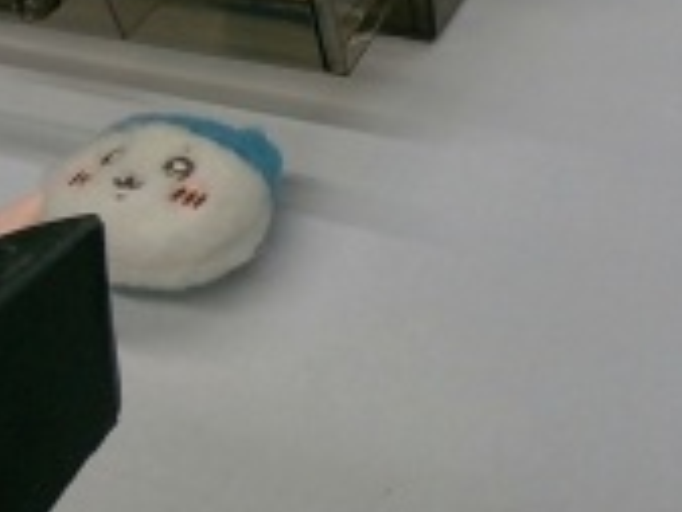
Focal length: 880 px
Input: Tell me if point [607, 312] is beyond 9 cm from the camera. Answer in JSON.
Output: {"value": true}
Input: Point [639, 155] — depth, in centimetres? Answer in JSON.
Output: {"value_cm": 26.2}
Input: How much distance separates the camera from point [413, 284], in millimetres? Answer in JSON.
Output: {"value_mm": 241}
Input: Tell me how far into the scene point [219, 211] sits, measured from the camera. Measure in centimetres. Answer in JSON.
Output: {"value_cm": 23.2}
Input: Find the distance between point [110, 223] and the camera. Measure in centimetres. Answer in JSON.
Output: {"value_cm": 23.1}
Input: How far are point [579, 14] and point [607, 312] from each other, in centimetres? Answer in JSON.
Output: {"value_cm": 14.4}
